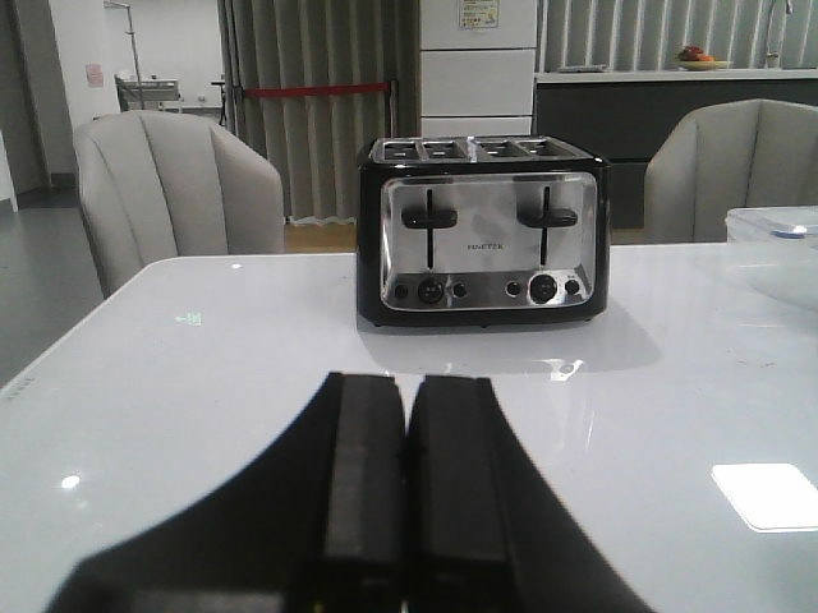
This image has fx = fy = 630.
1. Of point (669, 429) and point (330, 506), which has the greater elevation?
point (330, 506)
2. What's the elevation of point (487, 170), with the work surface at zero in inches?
6.6
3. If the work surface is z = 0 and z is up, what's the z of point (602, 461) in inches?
0.0
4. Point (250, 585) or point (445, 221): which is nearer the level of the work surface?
point (445, 221)
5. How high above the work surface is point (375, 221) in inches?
4.6
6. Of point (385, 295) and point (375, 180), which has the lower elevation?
point (385, 295)
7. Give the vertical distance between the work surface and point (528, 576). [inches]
8.3
